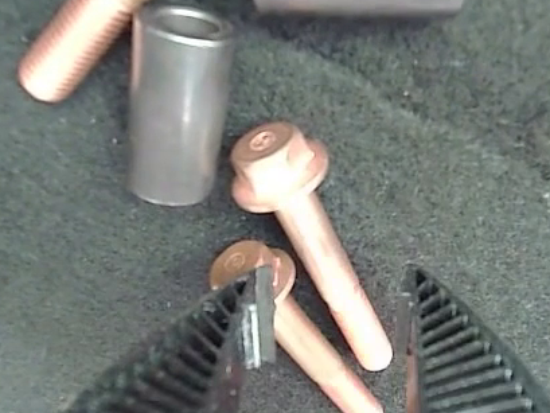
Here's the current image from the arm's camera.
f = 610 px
For the spot at (x=45, y=307) versus the steel sleeve at (x=180, y=108), the deeper object is the spot at (x=45, y=307).
When the spot at (x=88, y=120) and the spot at (x=3, y=378) are compared by distance to the camera, the closer is the spot at (x=88, y=120).
Measured from the camera, the spot at (x=254, y=222) is 0.142 m away.
The distance from the camera to the spot at (x=81, y=244) comes out to 0.152 m.
From the lens, the spot at (x=73, y=141) is about 0.138 m away.
